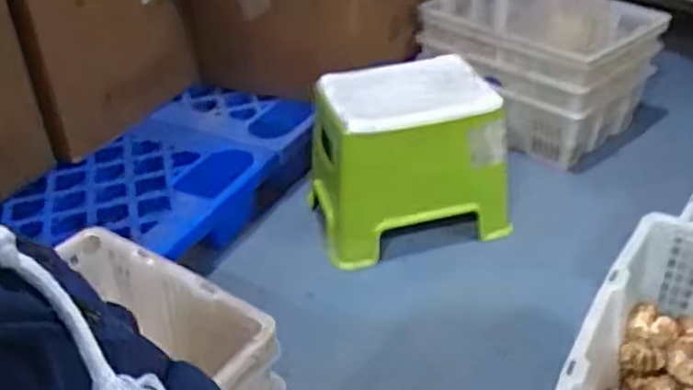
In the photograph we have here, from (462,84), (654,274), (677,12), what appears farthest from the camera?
(677,12)

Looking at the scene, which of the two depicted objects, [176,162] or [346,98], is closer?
[346,98]

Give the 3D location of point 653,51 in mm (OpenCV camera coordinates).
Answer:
(600, -279, 1392)

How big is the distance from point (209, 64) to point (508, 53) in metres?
0.653

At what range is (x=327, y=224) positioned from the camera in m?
1.334

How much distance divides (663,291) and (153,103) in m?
0.883

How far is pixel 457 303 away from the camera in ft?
4.136

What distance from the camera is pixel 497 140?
1248 mm

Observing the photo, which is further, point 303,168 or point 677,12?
point 677,12

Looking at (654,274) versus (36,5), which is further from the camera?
(36,5)

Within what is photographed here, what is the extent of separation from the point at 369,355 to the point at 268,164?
0.416m

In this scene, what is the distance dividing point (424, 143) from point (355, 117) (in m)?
0.131

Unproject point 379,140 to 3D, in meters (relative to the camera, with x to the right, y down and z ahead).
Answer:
(0.054, -0.090, 1.171)

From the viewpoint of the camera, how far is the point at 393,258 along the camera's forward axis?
1319 mm

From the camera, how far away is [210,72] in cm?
160.3

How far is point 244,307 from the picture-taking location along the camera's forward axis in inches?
31.15

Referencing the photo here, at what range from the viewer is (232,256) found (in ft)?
4.455

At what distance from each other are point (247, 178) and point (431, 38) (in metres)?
0.478

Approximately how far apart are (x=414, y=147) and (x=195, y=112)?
512 millimetres

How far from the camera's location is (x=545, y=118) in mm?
1412

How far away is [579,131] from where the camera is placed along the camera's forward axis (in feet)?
4.706

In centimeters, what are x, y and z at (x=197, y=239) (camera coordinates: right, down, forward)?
(-28.1, 8.4, 134.0)

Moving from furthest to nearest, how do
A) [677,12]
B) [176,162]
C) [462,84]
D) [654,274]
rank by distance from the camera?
[677,12] → [176,162] → [462,84] → [654,274]
